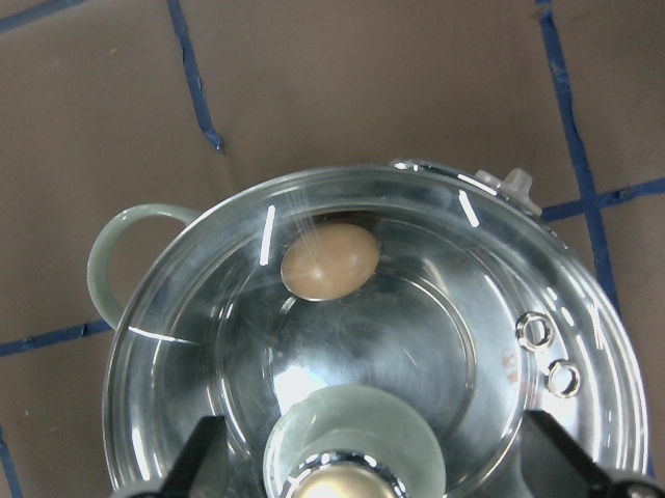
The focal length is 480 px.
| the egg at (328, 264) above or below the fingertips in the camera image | Above. |
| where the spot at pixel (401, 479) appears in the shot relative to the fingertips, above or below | Below. |
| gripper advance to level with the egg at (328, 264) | 11 cm. |
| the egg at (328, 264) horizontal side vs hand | Left. |
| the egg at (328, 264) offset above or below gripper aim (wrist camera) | 4 cm up. |
